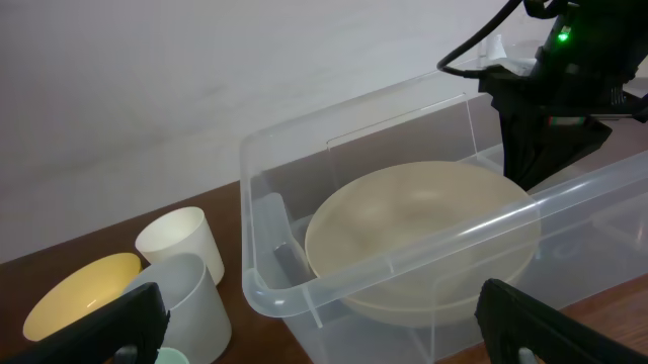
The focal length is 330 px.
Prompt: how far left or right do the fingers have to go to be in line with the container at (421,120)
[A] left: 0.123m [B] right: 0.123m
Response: B

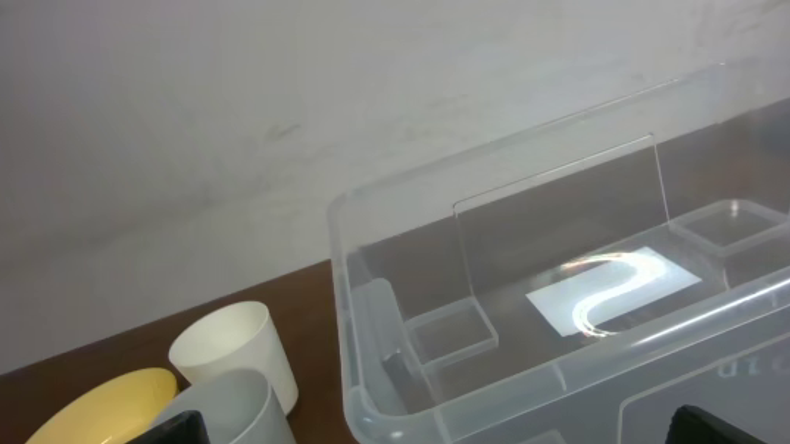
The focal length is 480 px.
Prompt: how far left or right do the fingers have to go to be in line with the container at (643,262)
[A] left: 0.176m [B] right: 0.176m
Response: B

